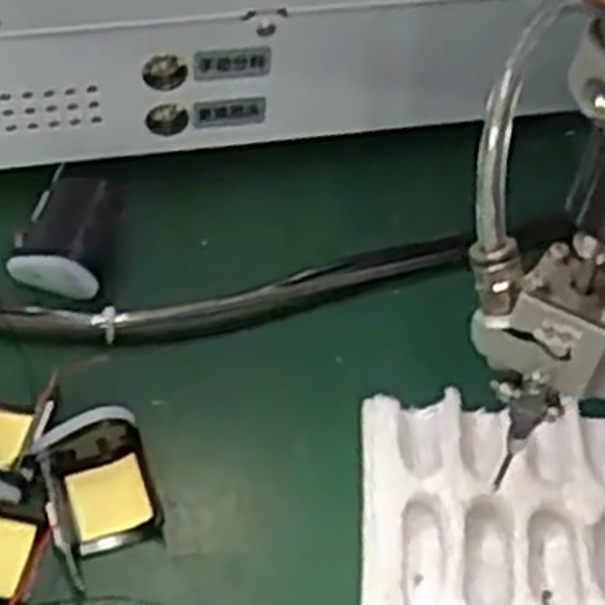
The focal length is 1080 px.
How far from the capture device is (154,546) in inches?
14.05

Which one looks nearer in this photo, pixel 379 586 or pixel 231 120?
pixel 379 586

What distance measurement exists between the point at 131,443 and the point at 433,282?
13.5 centimetres

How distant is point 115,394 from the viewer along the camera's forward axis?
38.9 cm

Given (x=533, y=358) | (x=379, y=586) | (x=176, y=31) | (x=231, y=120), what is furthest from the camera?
(x=231, y=120)

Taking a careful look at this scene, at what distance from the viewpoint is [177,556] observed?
35.6 cm

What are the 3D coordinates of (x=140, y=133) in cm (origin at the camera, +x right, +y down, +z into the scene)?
(-6.4, -6.7, 42.8)

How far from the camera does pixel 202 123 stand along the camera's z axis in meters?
0.429

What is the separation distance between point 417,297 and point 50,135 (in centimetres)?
15.6

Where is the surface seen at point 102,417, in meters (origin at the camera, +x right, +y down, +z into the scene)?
(-0.067, 0.039, 0.362)

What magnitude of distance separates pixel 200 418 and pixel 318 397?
0.145 ft

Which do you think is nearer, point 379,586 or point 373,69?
point 379,586

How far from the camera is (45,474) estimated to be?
0.358m

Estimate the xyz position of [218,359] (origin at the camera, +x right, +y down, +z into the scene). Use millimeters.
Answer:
(-31, 22, 405)

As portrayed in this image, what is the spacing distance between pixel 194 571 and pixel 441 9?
22.3 cm

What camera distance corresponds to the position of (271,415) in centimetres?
39.3

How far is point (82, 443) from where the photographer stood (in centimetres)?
36.4

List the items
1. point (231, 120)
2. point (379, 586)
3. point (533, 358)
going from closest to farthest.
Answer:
point (533, 358) → point (379, 586) → point (231, 120)

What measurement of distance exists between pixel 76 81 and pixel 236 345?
115 millimetres

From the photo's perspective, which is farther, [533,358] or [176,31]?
[176,31]

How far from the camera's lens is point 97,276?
0.402 meters

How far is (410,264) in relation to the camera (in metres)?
0.423

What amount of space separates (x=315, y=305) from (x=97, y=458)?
103mm
